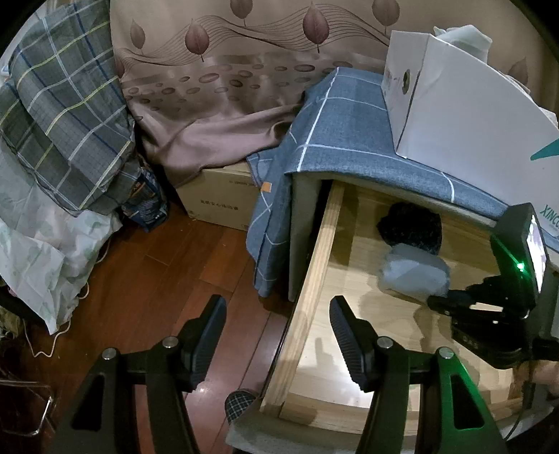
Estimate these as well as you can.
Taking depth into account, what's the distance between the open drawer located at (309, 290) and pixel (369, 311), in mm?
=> 109
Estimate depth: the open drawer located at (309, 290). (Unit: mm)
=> 173
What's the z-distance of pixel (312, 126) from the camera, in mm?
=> 203
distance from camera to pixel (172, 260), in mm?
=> 643
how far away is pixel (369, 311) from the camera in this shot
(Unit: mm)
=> 230
